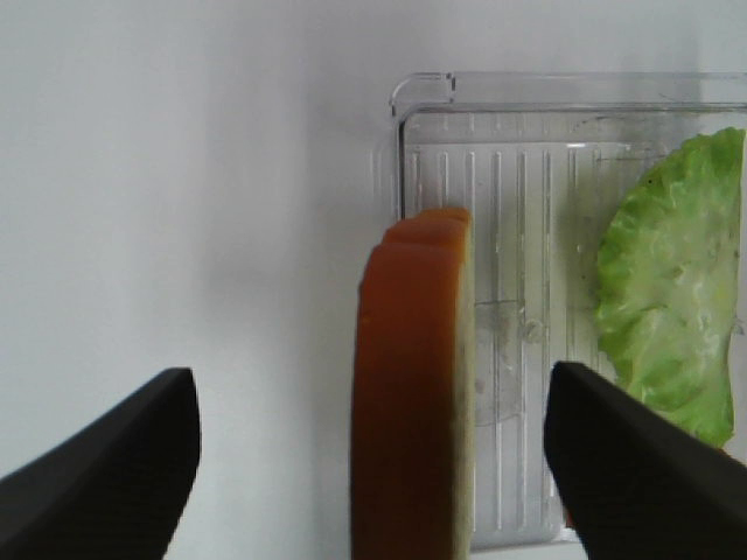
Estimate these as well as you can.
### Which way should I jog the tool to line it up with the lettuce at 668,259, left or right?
Right

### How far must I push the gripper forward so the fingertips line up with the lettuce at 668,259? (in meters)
0.078 meters

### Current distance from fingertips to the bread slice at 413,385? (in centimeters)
2.0 centimeters

